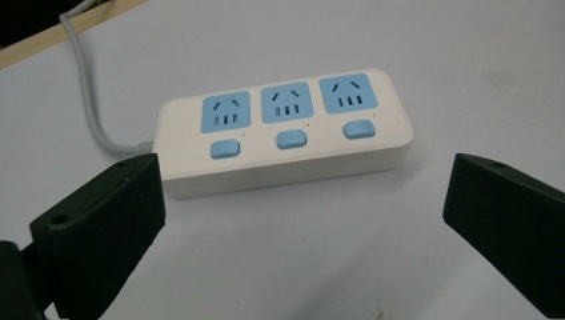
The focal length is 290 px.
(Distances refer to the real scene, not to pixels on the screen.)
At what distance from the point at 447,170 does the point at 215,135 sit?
0.506 ft

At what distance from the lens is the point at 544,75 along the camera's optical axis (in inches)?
8.78

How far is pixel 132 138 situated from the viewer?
0.239 m

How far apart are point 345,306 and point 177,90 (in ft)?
0.727

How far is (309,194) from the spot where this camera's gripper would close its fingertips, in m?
0.083

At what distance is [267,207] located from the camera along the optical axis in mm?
190

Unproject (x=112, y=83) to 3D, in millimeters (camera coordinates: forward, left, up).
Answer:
(280, 166, 75)

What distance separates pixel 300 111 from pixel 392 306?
0.126m

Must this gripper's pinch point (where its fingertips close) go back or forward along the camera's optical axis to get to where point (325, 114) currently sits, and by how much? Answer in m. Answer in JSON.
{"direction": "forward", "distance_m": 0.078}

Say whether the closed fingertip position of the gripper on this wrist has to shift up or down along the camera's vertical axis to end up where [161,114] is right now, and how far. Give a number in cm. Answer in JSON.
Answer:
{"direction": "up", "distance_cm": 3.5}

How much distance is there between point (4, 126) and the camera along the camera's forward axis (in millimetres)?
264

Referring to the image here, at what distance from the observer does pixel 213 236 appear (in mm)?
184

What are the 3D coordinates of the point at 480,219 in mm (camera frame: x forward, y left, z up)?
(81, -56, -17)

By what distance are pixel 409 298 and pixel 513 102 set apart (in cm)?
16.7

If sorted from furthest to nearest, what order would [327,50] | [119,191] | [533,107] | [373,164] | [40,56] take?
[40,56] → [327,50] → [533,107] → [373,164] → [119,191]

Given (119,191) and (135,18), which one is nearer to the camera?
(119,191)

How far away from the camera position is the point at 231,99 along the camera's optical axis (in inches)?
8.15

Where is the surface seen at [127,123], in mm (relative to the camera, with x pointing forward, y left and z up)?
(248, 134, 32)

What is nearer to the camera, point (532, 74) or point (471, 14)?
point (532, 74)

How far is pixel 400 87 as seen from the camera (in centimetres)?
23.4

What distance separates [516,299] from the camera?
0.481ft

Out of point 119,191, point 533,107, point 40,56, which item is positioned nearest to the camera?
point 119,191

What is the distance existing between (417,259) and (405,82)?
0.469 ft

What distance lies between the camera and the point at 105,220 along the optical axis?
66 mm

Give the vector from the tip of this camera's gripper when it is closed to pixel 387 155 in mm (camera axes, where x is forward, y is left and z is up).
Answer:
(66, -54, 5)

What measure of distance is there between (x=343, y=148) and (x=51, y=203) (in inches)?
8.43
